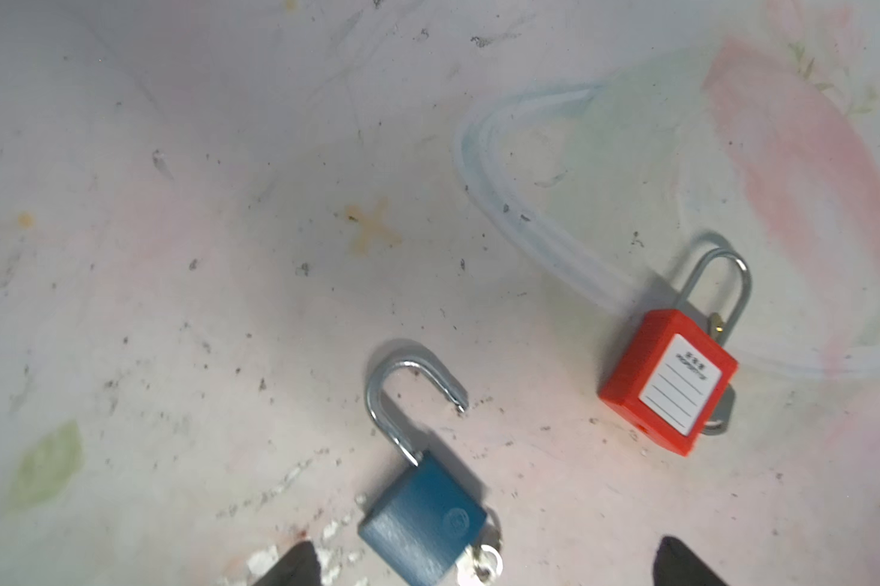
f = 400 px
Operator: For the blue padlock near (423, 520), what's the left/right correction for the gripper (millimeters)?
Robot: 21 mm to the left
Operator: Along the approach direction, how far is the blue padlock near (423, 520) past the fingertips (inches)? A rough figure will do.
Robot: 2 in
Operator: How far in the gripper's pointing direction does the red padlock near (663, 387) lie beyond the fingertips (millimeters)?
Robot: 74 mm
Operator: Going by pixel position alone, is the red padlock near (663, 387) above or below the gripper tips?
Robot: above
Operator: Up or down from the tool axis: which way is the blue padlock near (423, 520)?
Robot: down
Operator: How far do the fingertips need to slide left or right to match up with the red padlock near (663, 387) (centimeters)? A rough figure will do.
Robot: 8 cm to the right
